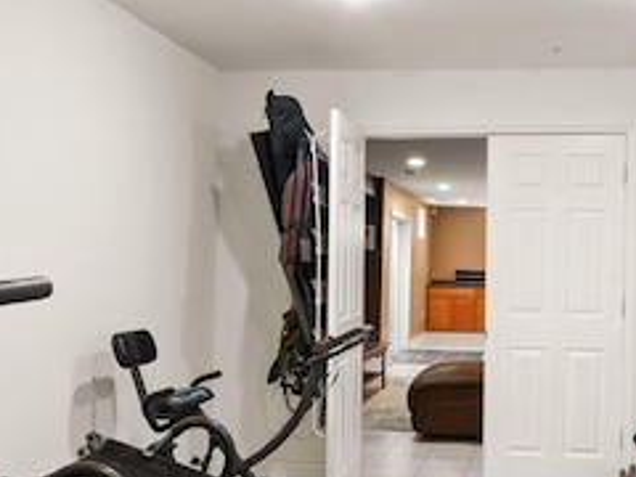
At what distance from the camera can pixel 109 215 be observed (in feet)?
11.0

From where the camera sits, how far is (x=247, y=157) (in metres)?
4.35

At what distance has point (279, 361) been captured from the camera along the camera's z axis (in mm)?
3884

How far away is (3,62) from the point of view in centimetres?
276

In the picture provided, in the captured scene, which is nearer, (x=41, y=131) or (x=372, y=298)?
(x=41, y=131)

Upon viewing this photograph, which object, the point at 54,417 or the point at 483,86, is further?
the point at 483,86

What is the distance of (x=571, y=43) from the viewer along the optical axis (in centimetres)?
346

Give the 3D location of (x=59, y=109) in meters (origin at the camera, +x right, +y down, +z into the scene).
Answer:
(-0.96, -0.49, 3.04)

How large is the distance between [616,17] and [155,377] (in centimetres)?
280

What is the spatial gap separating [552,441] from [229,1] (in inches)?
112

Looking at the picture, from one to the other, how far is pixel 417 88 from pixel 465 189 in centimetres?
618

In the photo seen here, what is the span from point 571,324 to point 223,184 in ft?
7.17

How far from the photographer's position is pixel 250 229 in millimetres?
4301

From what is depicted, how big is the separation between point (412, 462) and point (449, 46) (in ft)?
8.81

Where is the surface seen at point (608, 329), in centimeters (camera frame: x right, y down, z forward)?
(167, 52, 379)

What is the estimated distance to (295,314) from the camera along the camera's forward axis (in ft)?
12.6

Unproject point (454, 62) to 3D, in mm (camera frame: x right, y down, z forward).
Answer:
(792, -987, 3940)

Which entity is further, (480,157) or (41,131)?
(480,157)

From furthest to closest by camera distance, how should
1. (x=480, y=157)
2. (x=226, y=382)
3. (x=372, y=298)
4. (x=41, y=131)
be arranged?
1. (x=372, y=298)
2. (x=480, y=157)
3. (x=226, y=382)
4. (x=41, y=131)

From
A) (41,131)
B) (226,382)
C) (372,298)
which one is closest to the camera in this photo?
(41,131)

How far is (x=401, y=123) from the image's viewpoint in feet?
13.6

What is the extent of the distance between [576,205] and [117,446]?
8.63 ft

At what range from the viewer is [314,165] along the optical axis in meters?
3.57
